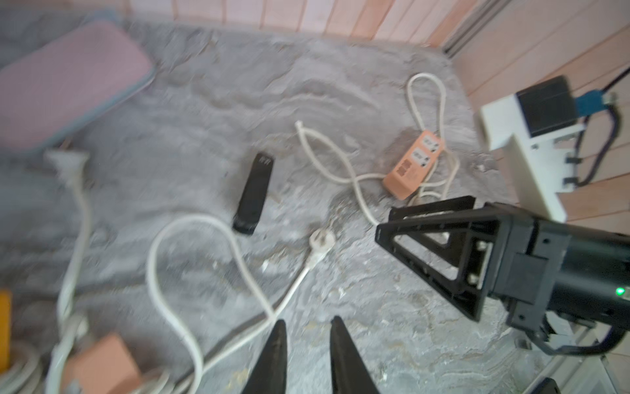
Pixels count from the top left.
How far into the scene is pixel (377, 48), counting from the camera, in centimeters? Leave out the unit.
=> 49.7
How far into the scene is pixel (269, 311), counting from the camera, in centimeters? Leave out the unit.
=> 27.6
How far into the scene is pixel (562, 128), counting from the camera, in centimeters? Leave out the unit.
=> 12.7
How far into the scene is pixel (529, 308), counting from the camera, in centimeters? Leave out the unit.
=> 12.0
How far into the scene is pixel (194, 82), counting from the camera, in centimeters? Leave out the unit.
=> 32.2
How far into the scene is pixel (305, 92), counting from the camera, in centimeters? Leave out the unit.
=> 38.9
